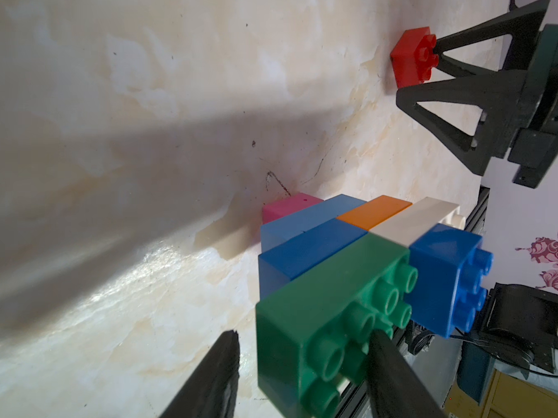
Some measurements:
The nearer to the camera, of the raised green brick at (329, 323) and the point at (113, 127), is the raised green brick at (329, 323).
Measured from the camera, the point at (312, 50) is 14.9 centimetres away.
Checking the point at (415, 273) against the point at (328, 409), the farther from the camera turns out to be the point at (415, 273).
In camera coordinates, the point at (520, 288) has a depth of 36.8 centimetres.
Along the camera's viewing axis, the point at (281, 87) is 14.1 centimetres out.
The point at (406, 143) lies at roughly 25.7 centimetres from the camera.
